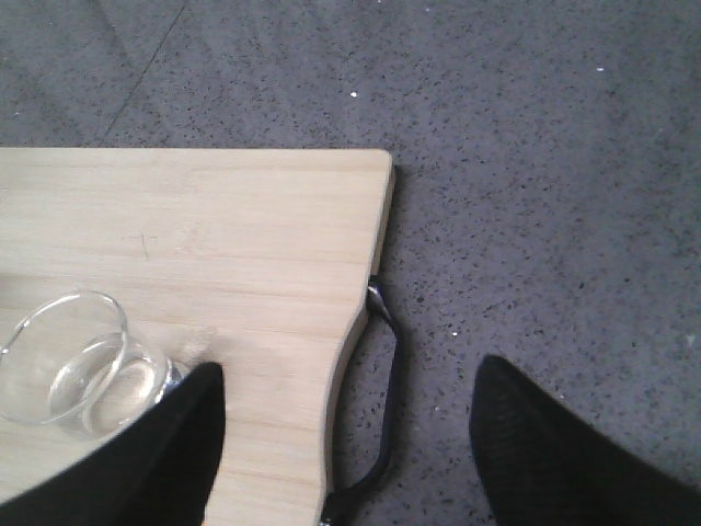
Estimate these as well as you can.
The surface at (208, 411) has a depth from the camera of 9.8cm.
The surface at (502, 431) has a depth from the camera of 9.8cm.
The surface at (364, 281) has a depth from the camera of 24.9cm.
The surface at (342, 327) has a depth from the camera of 23.6cm.
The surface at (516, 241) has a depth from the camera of 26.9cm.
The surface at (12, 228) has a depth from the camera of 31.4cm.
